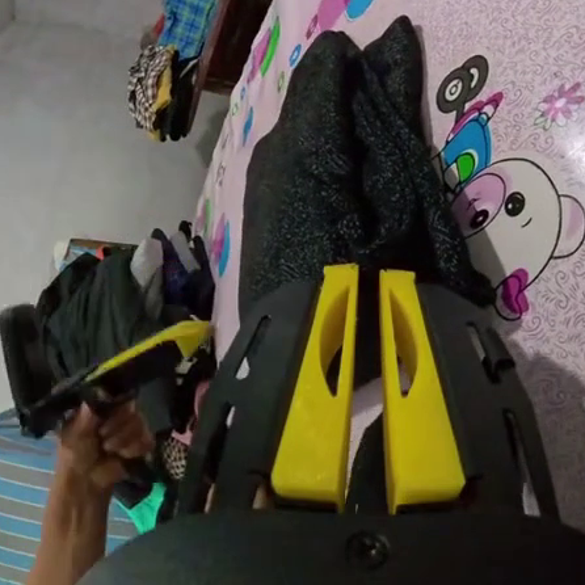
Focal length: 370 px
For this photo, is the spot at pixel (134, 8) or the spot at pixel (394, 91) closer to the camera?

spot at pixel (394, 91)

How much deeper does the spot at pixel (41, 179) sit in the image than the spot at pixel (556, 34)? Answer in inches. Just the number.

93.7

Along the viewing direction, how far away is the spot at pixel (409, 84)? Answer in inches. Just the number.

10.8

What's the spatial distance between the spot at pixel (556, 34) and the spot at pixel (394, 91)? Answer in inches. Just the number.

5.9

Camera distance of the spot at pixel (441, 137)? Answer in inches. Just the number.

10.2

